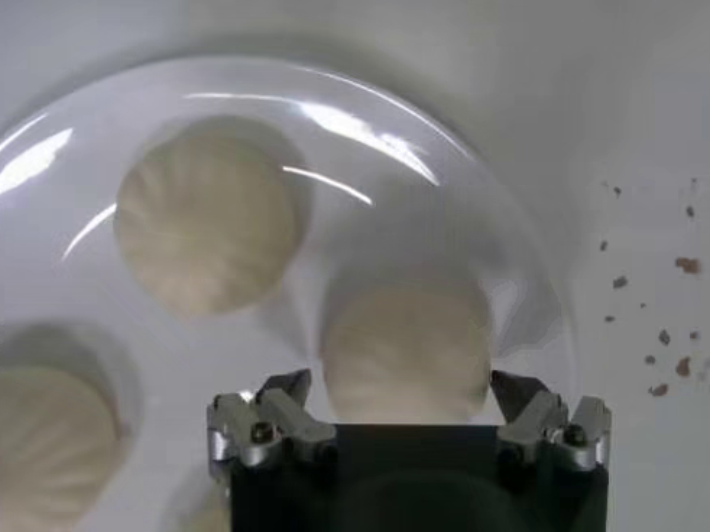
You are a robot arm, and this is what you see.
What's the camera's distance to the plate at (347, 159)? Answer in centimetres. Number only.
22.5
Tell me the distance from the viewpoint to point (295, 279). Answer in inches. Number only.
9.2
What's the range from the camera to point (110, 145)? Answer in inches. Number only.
8.6
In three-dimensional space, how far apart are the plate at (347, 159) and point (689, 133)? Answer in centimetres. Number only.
18.2
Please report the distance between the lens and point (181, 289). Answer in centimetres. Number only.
21.3
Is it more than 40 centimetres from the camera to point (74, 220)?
no
